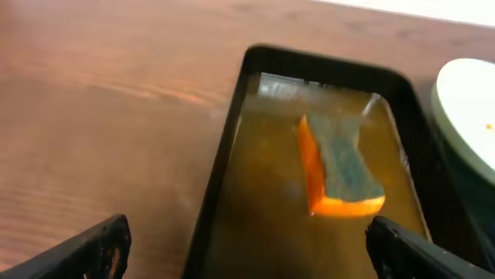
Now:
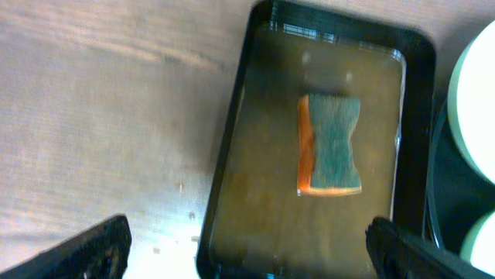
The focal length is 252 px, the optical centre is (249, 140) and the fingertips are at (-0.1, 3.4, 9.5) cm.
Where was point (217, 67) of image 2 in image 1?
[214, 105]
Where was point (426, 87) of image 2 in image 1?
[411, 109]
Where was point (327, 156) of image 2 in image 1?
[337, 165]
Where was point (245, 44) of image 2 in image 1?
[240, 81]
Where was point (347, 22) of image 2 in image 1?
[328, 66]
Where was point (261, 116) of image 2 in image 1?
[259, 140]
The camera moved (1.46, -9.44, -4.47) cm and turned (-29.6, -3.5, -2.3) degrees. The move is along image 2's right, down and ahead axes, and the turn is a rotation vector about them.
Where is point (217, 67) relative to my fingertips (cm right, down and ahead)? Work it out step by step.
Match in image 1: (214, 105)
Lens distortion: small
Without the rotation = (214, 105) rotated by (29.6, 3.5, 2.3) degrees = (228, -54)
Parallax in y = -54 − 67 = -121 px
Pixels from centre = -54 − 140 = -194 px
Depth = (focal length × move down − pixels from centre × move ahead) ÷ parallax = (252 × (-9.44) − (-194) × (-4.47)) ÷ (-121) = (-2378.88 − 867.18) ÷ (-121) = -3246.06 ÷ (-121) = 26.8 cm
Right of the camera = (x − centre x) × depth ÷ focal length = (217 − 249) × 26.8 ÷ 252 = -3.4 cm
Down from the camera = (y − centre y) × depth ÷ focal length = (67 − 140) × 26.8 ÷ 252 = -7.8 cm
From the fingertips = (right, down, depth) − fingertips = (-3.4, -7.8, 26.8) − (-0.1, 3.4, 9.5) = (-3.3, -11.2, 17.3) cm
Between the fingers? no
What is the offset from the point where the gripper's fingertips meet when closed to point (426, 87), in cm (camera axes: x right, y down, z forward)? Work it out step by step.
Match in image 1: (411, 109)
Lens distortion: small
Without the rotation = (411, 109) rotated by (29.6, 3.5, 2.3) degrees = (480, -43)
Parallax in y = -43 − 87 = -130 px
Pixels from centre = -43 − 140 = -183 px
Depth = (focal length × move down − pixels from centre × move ahead) ÷ parallax = (252 × (-9.44) − (-183) × (-4.47)) ÷ (-130) = (-2378.88 − 818.01) ÷ (-130) = -3196.89 ÷ (-130) = 24.6 cm
Right of the camera ≈ 17.5 cm
Down from the camera ≈ -5.3 cm
From the fingertips = (right, down, depth) − fingertips = (17.5, -5.3, 24.6) − (-0.1, 3.4, 9.5) = (17.6, -8.7, 15.1) cm
Between the fingers? no
